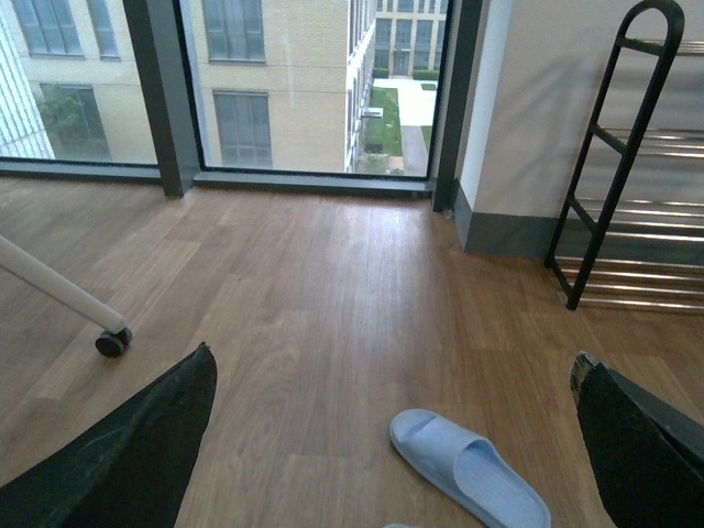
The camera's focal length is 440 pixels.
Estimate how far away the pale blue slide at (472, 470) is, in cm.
60.0
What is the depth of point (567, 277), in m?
1.046
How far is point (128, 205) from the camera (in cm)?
139.1
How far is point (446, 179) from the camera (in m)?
1.349
